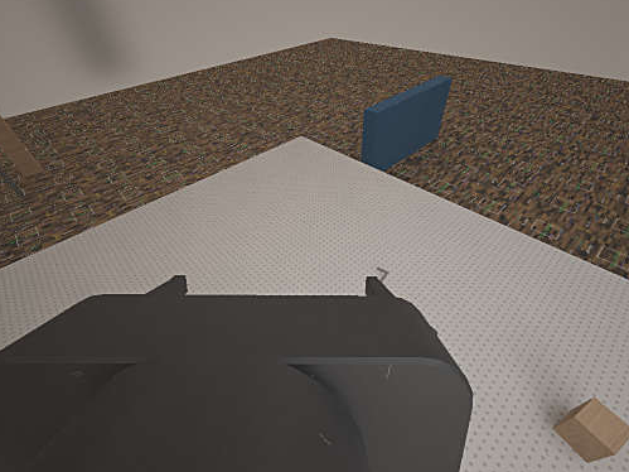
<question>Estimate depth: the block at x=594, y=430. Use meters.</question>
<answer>0.274 m, roughly.</answer>
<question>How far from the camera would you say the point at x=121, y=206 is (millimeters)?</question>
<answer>Looks like 1837 mm.</answer>
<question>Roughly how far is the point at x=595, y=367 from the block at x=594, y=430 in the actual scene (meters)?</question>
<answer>roughly 0.118 m</answer>
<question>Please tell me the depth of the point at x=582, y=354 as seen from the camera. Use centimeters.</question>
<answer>Looks like 36.9 cm.</answer>
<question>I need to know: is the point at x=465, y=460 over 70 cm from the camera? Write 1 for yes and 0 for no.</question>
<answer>0</answer>
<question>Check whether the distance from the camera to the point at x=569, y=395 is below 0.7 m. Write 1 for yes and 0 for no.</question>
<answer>1</answer>
